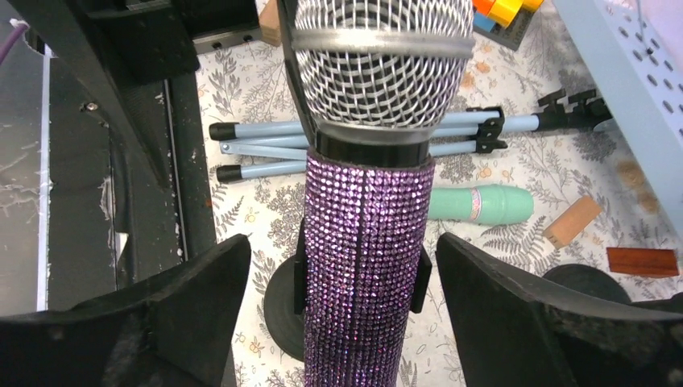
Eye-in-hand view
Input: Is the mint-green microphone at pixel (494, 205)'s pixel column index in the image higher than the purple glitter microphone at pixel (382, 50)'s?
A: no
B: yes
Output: B: yes
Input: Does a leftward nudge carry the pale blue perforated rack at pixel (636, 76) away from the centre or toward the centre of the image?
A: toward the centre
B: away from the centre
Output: A: toward the centre
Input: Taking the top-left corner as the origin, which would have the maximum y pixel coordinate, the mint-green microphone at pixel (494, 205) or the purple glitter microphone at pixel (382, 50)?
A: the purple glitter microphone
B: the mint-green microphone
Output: B: the mint-green microphone
